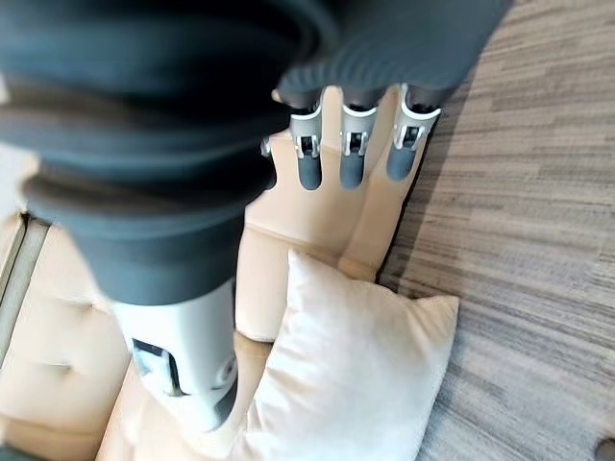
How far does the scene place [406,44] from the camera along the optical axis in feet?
0.21

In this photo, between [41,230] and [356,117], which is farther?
[41,230]

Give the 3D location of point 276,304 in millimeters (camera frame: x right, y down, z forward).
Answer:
(-31, 107, 541)

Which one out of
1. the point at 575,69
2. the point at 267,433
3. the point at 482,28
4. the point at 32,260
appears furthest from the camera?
the point at 32,260

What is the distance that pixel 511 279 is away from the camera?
58.0 cm

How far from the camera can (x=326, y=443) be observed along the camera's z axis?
0.49 meters

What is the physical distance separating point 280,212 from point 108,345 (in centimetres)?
74.3

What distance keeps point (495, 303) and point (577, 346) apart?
0.13 meters

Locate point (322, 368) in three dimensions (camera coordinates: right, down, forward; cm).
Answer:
(4.5, 19.4, 47.9)

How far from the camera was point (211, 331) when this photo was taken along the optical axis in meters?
0.06

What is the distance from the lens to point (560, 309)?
20.39 inches

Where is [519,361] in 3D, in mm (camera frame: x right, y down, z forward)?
(401, 207, 540)

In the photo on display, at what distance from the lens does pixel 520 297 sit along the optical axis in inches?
22.13

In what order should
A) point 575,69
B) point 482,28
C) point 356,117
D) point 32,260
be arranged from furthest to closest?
point 32,260, point 575,69, point 356,117, point 482,28

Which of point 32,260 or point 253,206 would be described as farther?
point 32,260

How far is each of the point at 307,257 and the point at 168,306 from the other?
45.9 centimetres

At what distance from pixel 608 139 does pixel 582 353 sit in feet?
1.22

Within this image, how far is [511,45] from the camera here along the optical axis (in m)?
0.69

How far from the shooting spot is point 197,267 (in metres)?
0.05

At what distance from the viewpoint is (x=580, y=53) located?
0.58 metres

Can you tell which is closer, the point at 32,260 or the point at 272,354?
the point at 272,354

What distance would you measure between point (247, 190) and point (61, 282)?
1.07 m

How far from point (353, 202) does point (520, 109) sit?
1.363 feet
